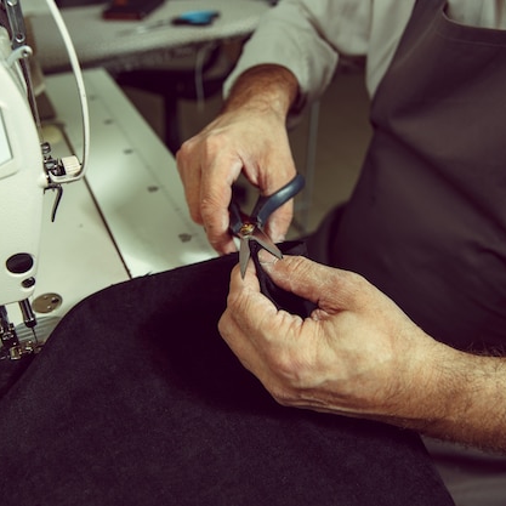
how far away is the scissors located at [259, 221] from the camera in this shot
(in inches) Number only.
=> 23.9
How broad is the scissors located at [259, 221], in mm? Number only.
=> 63
